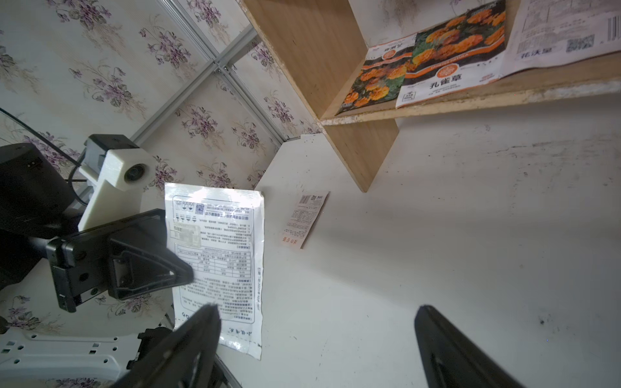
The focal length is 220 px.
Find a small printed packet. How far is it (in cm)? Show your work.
Location: (304, 220)
Opposite edges: (289, 245), (316, 191)
Apparent size = √((316 − 289)² + (245 − 191)²) = 60 px
Physical size ≈ 16.3 cm
Distance = focal length × physical size / apparent size = 220 × 16.3 / 60 = 59.8 cm
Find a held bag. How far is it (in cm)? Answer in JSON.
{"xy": [221, 254], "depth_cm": 20.0}
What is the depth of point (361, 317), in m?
0.373
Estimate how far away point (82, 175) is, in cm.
22.9
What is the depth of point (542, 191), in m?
0.329
